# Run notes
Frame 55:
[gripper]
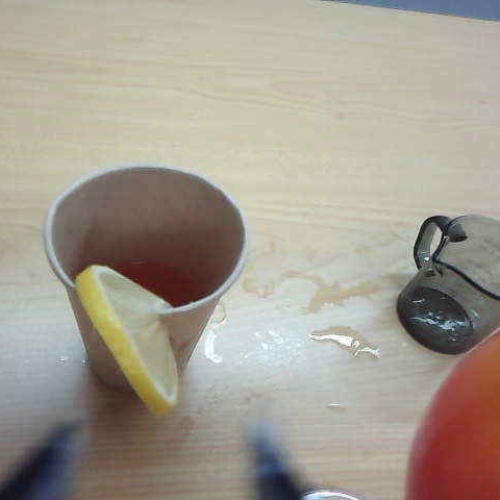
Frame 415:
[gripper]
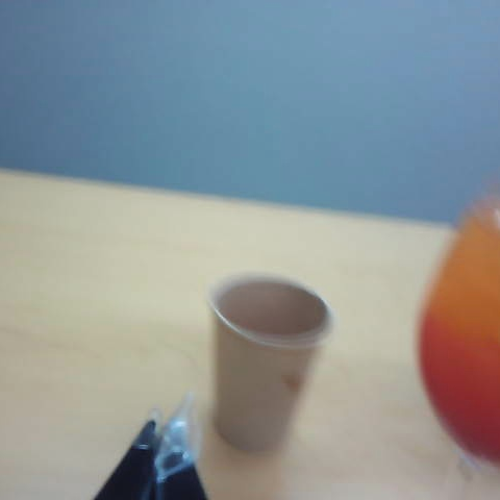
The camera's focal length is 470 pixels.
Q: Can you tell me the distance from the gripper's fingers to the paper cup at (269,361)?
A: That's about 173 mm.
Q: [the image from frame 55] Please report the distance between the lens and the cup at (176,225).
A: The depth is 220 mm.
